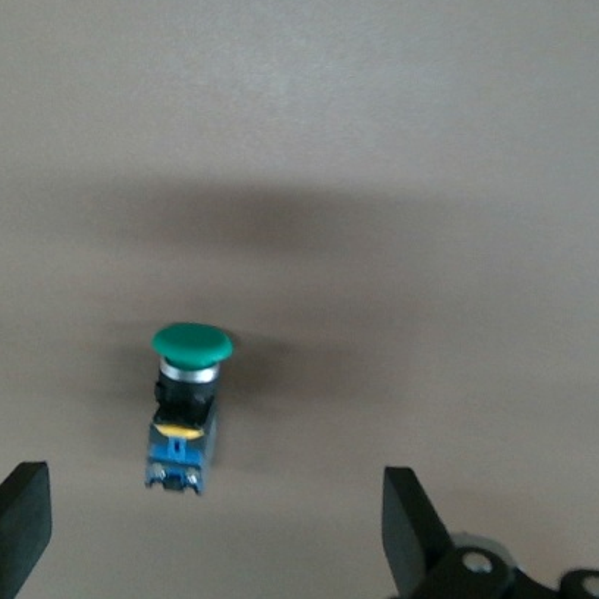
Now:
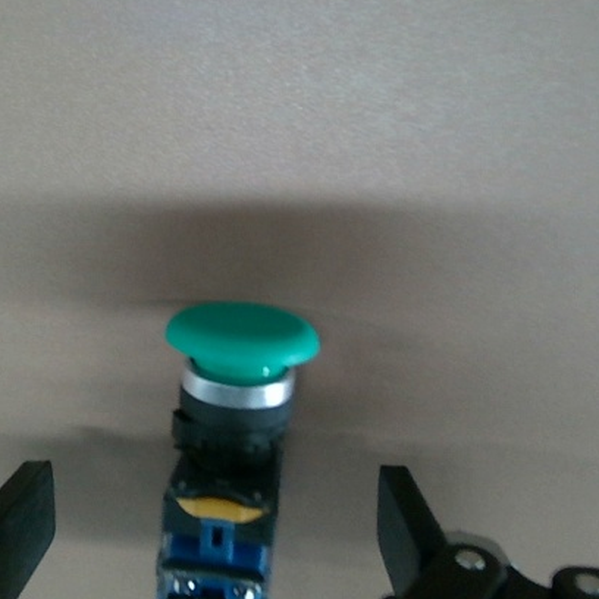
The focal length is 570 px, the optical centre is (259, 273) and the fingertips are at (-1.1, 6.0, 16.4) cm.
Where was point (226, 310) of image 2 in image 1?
[185, 329]
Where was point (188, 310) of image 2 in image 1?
[164, 329]
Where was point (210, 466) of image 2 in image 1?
[173, 409]
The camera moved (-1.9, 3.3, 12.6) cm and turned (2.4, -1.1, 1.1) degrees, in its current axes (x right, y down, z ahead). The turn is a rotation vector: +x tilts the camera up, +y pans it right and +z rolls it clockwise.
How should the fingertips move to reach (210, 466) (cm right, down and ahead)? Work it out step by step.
In image 1: (173, 409)
Lens distortion: small, but there's too little parallax to triangulate reliably
Estimated depth ≈ 13.6 cm
Right of the camera = (x − centre x) × depth ÷ focal length = (210 − 259) × 13.6 ÷ 570 = -1.2 cm
Down from the camera = (y − centre y) × depth ÷ focal length = (466 − 273) × 13.6 ÷ 570 = 4.6 cm
From the fingertips = (right, down, depth) − fingertips = (-1.2, 4.6, 13.6) − (-1.1, 6.0, 16.4) = (-0.1, -1.4, -2.8) cm
Between the fingers? maybe
